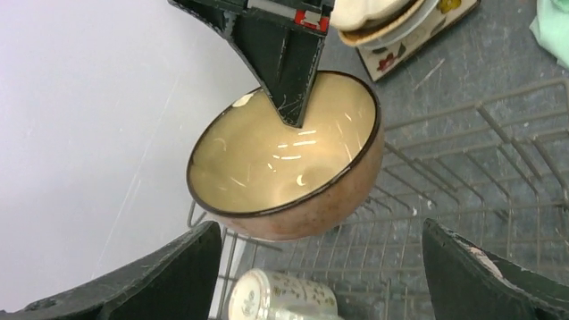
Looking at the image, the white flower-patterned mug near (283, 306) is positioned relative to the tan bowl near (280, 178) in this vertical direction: down.
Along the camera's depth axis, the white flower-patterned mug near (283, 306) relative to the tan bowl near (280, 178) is farther.
